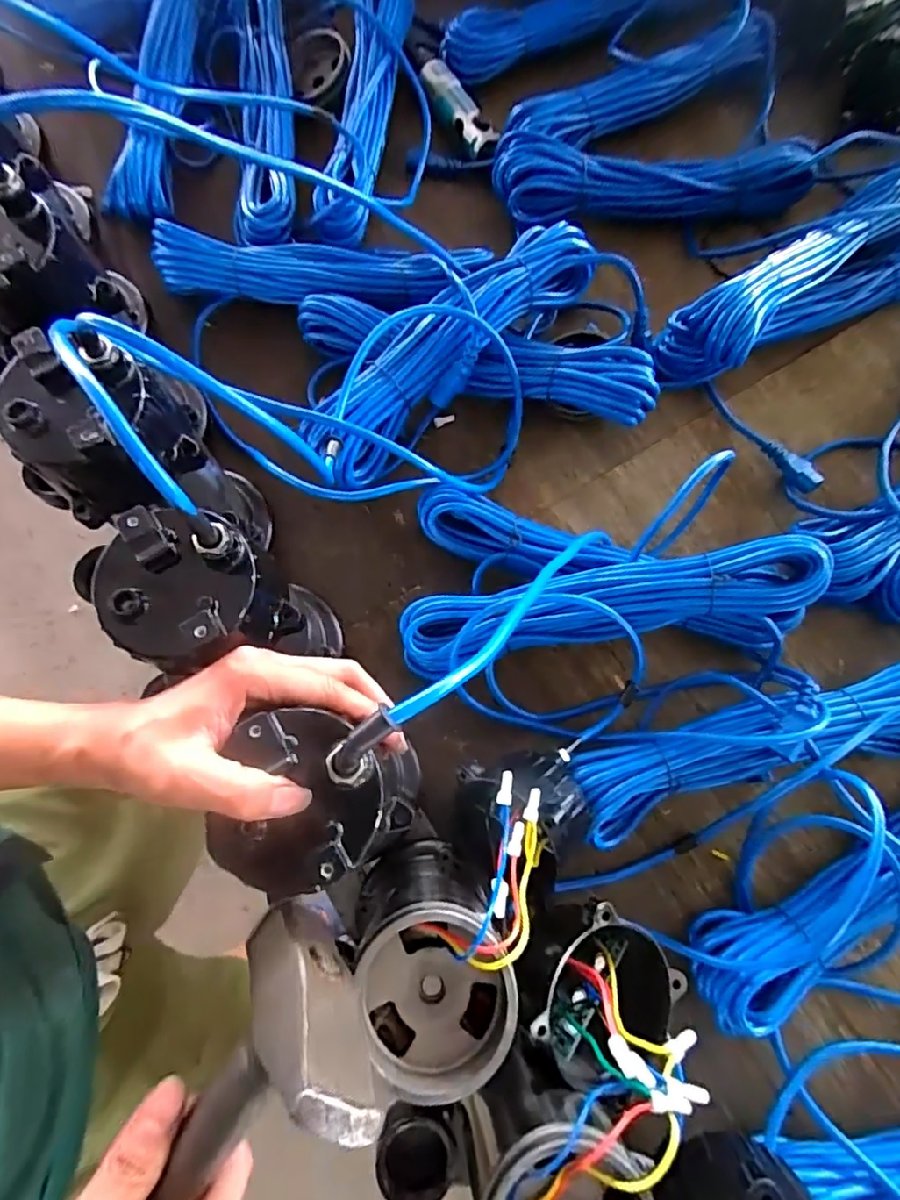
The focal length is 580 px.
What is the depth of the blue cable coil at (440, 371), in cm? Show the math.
Edge pixels: (323, 458), (573, 226)
True size ≈ 32.1 cm
Size in pixels = sqrt((573 - 323)^2 + (458 - 226)^2) = 341 px
Depth = focal length * true size / size in pixels = 580 * 32.1 / 341 = 54.6 cm
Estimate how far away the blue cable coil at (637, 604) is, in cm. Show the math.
Edge pixels: (399, 722), (787, 535)
True size ≈ 37.3 cm
Size in pixels = sqrt((787 - 399)^2 + (722 - 535)^2) = 431 px
Depth = focal length * true size / size in pixels = 580 * 37.3 / 431 = 50.2 cm
